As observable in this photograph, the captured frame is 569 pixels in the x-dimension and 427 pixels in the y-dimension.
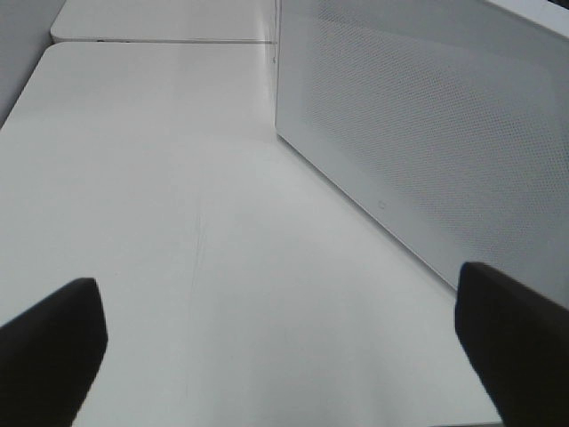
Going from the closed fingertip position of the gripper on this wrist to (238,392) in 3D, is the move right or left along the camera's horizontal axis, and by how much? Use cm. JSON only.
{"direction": "left", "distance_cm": 3.5}

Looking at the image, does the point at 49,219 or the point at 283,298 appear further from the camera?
the point at 49,219

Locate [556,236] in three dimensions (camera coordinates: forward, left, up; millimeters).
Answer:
(304, -188, -29)

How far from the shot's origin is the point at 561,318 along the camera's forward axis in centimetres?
8.8

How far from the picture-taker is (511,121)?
29.5cm

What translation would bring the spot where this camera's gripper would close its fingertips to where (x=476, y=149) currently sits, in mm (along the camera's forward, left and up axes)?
(206, -143, 65)

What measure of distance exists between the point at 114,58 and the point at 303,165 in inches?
14.21

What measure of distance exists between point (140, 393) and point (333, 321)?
0.17 metres

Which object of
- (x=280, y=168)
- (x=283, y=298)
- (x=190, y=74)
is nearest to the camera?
(x=283, y=298)

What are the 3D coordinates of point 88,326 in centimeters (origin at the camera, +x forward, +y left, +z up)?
(11.1, 4.9, -3.3)

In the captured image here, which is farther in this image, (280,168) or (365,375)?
(280,168)

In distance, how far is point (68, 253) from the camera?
1.429 feet

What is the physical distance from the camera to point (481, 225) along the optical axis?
0.35 m

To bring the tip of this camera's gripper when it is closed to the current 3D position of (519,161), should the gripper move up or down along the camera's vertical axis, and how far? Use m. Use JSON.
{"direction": "up", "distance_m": 0.054}

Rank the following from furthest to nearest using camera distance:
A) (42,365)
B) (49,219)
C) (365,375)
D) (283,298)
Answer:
1. (49,219)
2. (283,298)
3. (365,375)
4. (42,365)

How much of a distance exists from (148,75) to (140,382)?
0.45 meters

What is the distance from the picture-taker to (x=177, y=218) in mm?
469

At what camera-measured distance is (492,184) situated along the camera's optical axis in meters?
0.33

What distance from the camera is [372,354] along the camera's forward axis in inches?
14.81

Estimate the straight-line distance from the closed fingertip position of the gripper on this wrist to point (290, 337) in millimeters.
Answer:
279

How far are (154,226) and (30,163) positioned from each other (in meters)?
0.18

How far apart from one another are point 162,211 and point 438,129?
0.959 feet

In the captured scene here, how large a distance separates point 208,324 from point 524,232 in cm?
26.6

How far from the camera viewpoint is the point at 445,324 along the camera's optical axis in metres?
0.40

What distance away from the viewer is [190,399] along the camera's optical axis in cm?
34.7

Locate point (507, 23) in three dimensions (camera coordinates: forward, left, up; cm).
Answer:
(27.0, -13.7, 10.4)

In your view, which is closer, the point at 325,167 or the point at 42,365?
the point at 42,365
